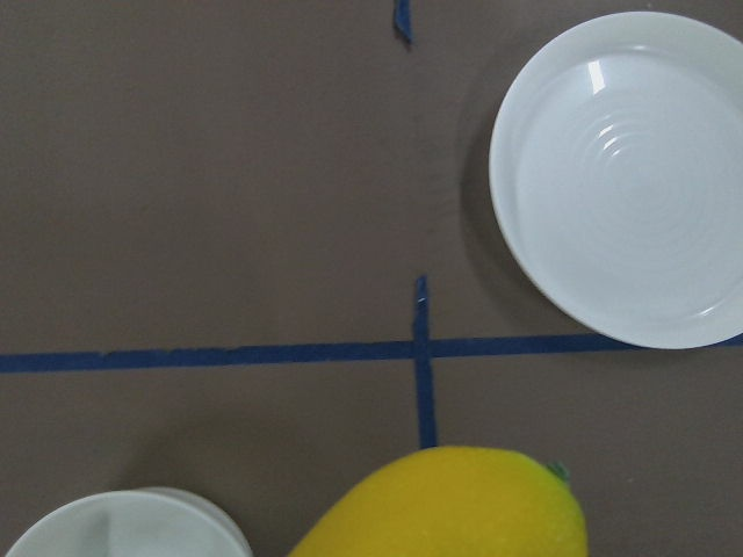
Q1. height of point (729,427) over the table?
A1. 0.0 inches.

